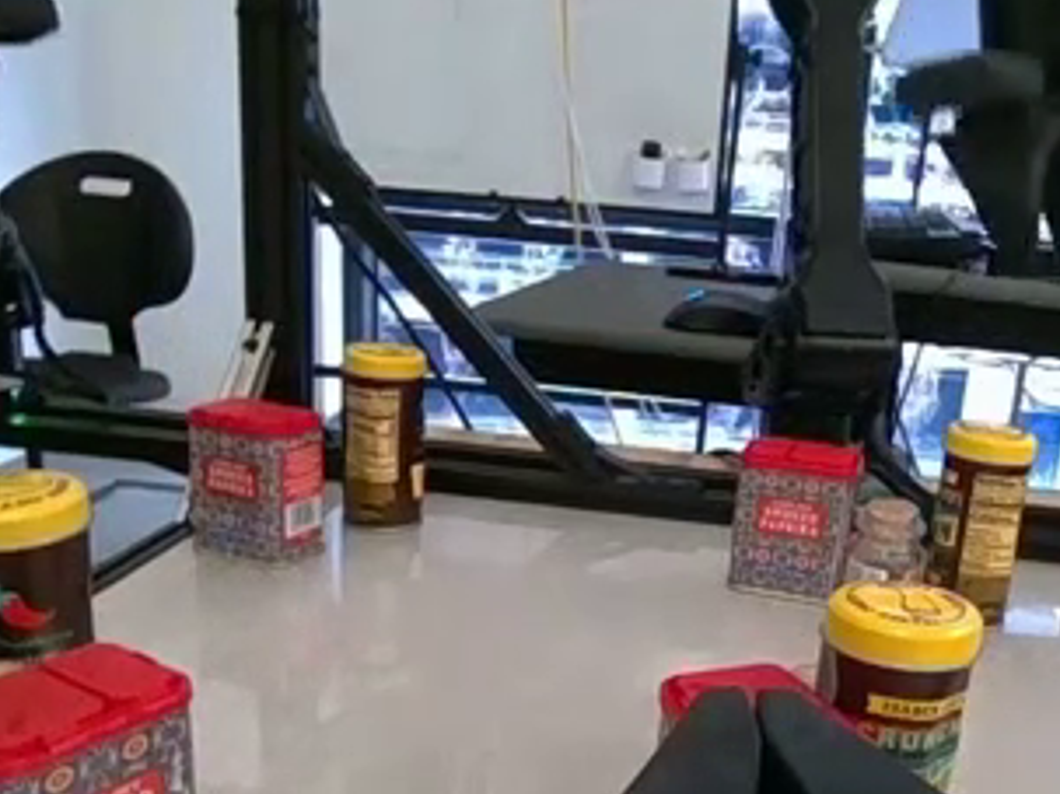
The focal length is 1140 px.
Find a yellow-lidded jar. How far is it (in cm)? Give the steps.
Position in the image: (900, 638)
Edge pixels: (820, 660), (963, 693)
Apparent span = √((963 - 820)² + (693 - 660)²) = 147 px
True span ≈ 4.4 cm
Depth = focal length · true span / apparent span = 1140 · 4.4 / 147 = 34.1 cm
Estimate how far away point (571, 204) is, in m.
3.417
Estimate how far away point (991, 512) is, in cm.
63.4
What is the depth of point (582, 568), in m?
0.672
